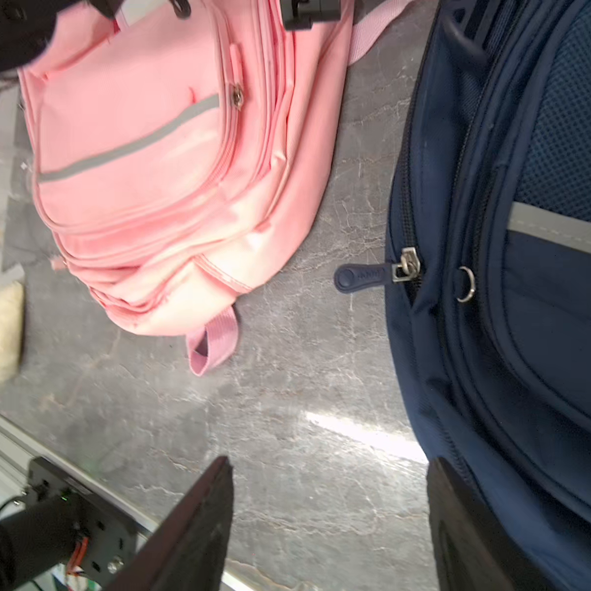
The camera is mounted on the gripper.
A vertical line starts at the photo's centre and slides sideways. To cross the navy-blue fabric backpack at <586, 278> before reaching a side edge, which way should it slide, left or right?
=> right
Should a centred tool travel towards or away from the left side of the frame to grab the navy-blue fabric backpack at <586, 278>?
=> away from
